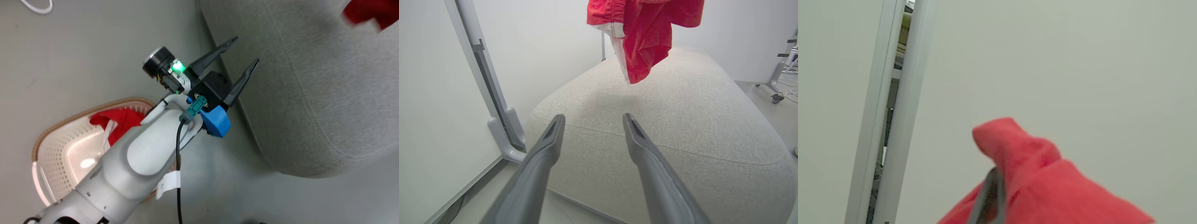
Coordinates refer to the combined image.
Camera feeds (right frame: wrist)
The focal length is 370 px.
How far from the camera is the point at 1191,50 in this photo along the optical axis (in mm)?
806

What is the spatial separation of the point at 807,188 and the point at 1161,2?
0.73m

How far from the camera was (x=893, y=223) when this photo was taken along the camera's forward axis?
60.2cm

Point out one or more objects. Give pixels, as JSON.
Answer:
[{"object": "red jersey", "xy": [1066, 207]}]

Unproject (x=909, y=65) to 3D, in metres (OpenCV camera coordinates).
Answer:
(-0.140, -0.072, 0.605)

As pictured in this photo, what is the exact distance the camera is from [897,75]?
0.60 metres

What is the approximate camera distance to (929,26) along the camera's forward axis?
608 mm

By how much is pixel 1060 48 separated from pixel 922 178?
340 millimetres

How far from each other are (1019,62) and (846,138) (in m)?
0.31

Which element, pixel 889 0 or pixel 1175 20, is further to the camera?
pixel 1175 20

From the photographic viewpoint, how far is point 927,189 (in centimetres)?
62.0

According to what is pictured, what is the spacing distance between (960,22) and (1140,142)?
1.455 feet

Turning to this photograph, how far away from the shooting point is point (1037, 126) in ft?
2.25

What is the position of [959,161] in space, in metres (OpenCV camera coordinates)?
(-0.067, 0.085, 0.637)

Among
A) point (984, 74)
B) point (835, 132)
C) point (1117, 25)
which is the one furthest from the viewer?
point (1117, 25)

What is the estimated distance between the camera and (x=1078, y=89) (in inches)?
27.97

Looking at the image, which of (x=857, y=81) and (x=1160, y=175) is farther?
(x=1160, y=175)

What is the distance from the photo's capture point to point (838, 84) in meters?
0.56
